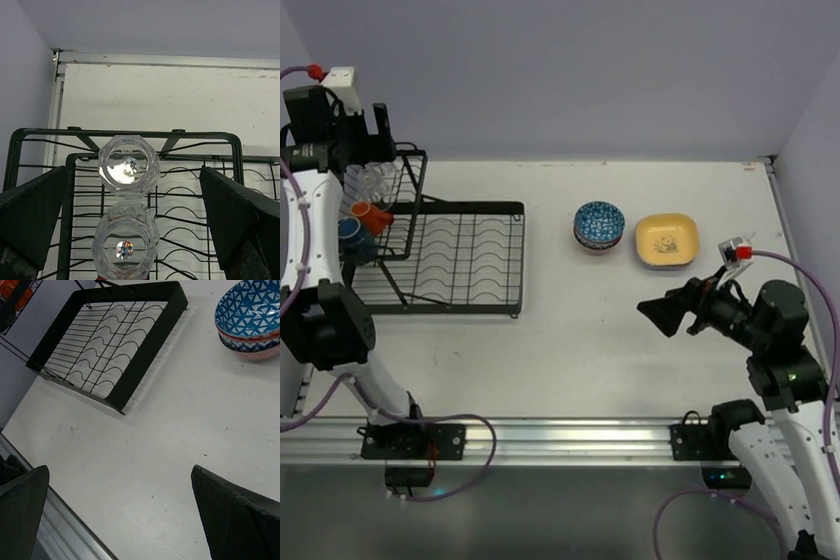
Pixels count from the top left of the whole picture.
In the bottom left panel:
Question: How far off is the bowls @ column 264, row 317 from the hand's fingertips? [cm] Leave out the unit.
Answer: 37

